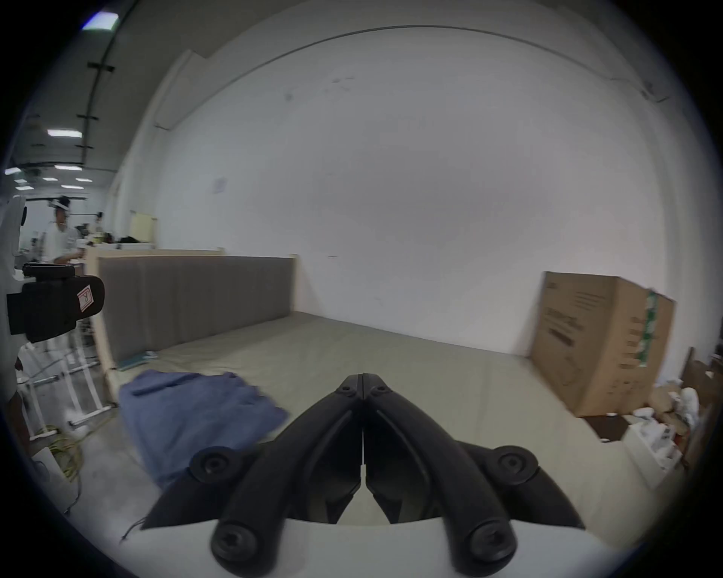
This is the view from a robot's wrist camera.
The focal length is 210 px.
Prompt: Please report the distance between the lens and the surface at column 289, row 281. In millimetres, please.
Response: 1299 mm.

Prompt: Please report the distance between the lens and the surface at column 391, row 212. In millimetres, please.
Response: 1167 mm.

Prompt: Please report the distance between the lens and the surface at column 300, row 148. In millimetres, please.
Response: 1321 mm.

